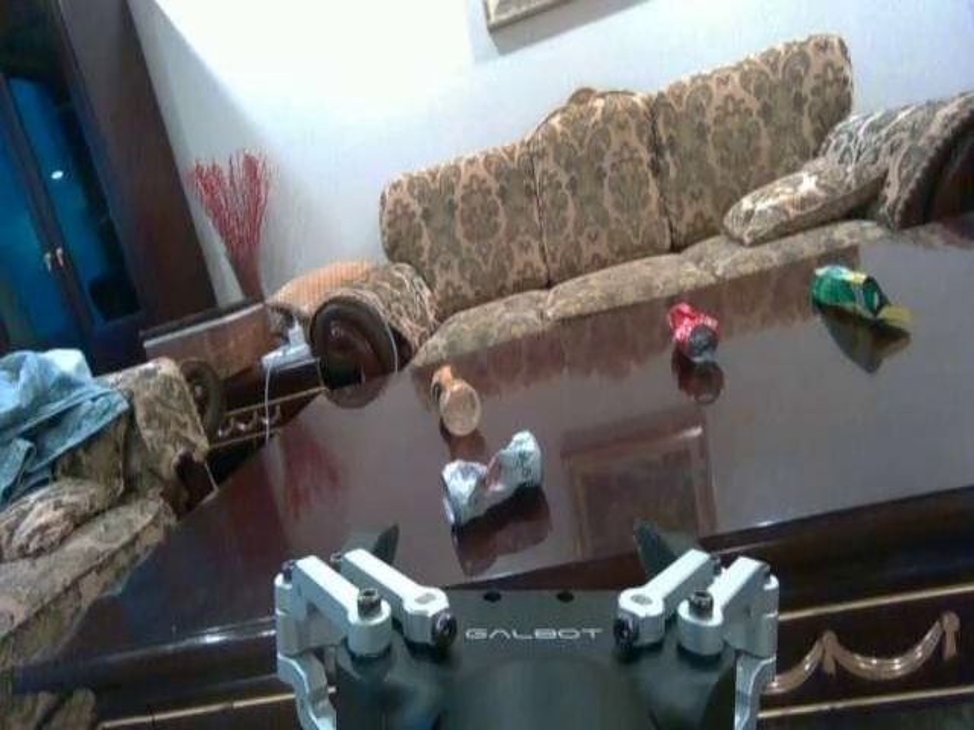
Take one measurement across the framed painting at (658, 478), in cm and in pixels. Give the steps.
Physical size ≈ 15.7 cm
Endpoints: (572, 496), (708, 468)
Size in pixels = √((708 − 572)² + (496 − 468)²) = 139 px
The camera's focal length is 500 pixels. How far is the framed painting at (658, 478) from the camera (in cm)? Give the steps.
Depth = focal length × physical size / size in pixels = 500 × 15.7 / 139 = 56.5 cm
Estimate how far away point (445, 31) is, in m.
2.419
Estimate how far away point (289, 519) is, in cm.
75.4
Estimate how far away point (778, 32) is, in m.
2.228
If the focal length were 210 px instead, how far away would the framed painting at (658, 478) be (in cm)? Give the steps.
Depth = focal length × physical size / size in pixels = 210 × 15.7 / 139 = 23.7 cm
